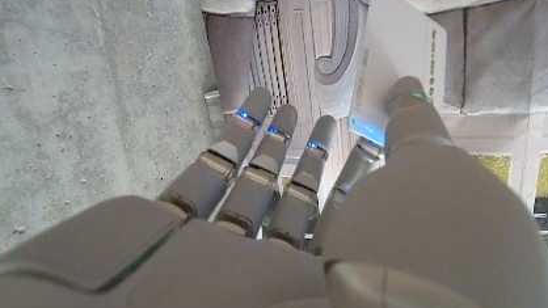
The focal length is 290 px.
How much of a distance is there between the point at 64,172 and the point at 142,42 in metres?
0.21

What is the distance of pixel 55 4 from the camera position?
398 mm

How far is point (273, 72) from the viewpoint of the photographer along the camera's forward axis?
551mm

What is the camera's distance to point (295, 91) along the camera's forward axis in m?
0.55

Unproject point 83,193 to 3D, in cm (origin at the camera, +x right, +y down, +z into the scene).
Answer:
(-23.9, 4.9, 42.8)

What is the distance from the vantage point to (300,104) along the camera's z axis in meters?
0.55

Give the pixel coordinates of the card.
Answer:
(397, 59)

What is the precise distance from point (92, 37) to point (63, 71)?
0.196ft

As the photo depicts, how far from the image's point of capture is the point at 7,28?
358 mm

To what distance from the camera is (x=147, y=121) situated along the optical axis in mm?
522

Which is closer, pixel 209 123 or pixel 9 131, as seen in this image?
pixel 9 131

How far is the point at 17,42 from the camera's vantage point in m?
0.36

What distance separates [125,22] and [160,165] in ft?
0.68

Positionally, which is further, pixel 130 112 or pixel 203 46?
pixel 203 46

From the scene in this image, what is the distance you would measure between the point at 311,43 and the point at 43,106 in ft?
1.21

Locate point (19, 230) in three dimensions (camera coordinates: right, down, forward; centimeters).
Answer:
(-26.7, 7.8, 36.6)

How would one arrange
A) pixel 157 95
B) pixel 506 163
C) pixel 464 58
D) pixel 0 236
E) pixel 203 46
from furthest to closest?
pixel 203 46 > pixel 157 95 > pixel 464 58 > pixel 506 163 > pixel 0 236

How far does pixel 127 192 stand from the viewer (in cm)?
48.7
